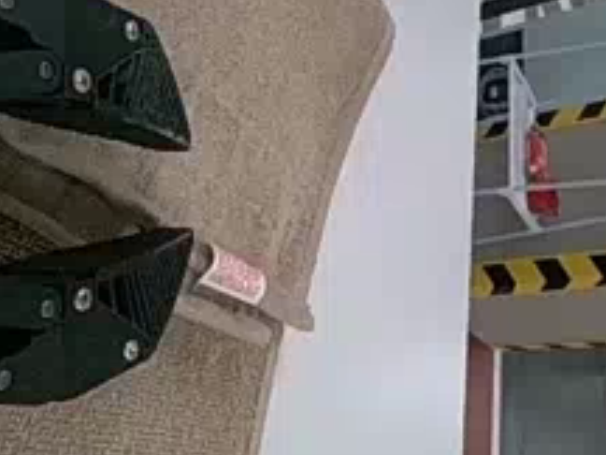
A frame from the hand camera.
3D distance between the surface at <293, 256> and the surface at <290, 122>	2.6 inches
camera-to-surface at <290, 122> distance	11.8 inches
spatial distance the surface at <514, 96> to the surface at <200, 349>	76.3 inches
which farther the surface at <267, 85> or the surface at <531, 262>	The surface at <531, 262>
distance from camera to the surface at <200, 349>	9.6 inches
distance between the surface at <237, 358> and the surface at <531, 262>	77.7 inches
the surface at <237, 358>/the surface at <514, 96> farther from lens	The surface at <514, 96>
